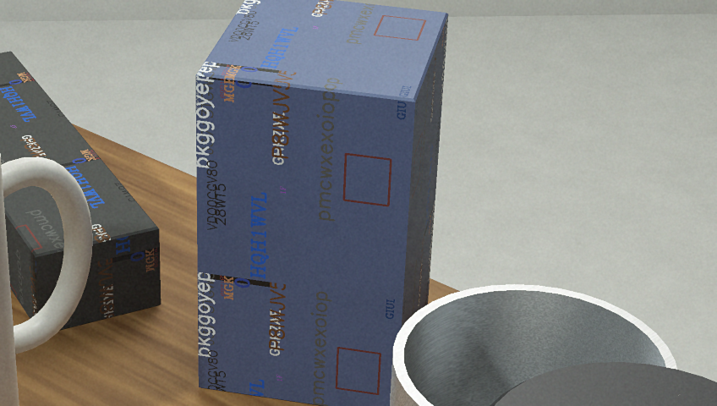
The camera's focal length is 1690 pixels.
Estimate the true distance between the point at column 136, row 266 and the box @ column 315, row 195. (Unit: meters) Roughly is fine.
Answer:
Approx. 0.1 metres
Work out how far the box @ column 315, row 195 is from the camera's viewpoint. (Unit: meters) Roughly is fine.
Answer:
Approx. 0.6 metres
Tell me which of the point at column 509, row 238 and the point at column 500, row 76 sits nearer to the lens.
Answer:
The point at column 509, row 238
What distance is there between the point at column 402, row 272 and the point at column 571, row 245 (meters)? Roughly is fine.
Answer:
Approx. 1.8 metres
